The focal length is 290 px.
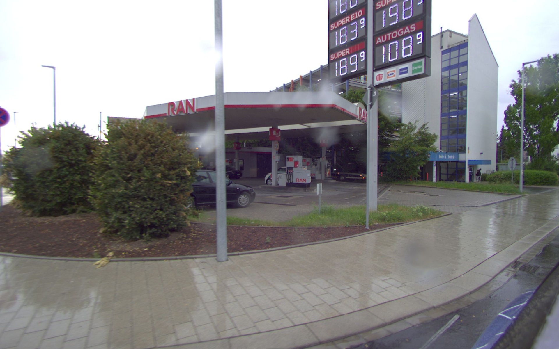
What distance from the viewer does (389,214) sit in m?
7.51

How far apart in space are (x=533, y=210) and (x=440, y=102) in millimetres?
33946

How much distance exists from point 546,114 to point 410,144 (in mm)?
25410

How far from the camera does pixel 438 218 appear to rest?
865 centimetres

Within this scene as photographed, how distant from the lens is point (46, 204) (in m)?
7.59

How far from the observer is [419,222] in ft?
25.2

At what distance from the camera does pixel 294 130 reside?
89.7 feet

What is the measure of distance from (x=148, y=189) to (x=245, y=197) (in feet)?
19.6

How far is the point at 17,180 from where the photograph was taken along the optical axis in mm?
7385

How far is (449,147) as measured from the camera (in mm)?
42020

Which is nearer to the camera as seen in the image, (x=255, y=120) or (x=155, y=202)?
(x=155, y=202)

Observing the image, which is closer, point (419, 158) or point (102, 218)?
point (102, 218)

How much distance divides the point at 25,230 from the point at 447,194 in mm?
18712

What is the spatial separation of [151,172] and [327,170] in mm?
22646

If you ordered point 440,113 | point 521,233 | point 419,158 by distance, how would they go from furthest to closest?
point 440,113 → point 419,158 → point 521,233

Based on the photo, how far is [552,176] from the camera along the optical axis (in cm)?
3067

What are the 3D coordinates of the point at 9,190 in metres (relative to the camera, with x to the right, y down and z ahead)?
(-7.36, 0.50, 7.98)

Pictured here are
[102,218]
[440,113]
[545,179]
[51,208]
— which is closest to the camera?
[102,218]

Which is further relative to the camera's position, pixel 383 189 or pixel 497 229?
pixel 383 189

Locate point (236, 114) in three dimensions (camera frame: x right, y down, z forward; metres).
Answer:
(-2.50, -3.46, 18.37)

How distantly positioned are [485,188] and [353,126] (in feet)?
33.6

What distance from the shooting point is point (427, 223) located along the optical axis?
7568mm

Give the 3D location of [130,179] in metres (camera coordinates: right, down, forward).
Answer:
(-2.64, 0.14, 5.28)
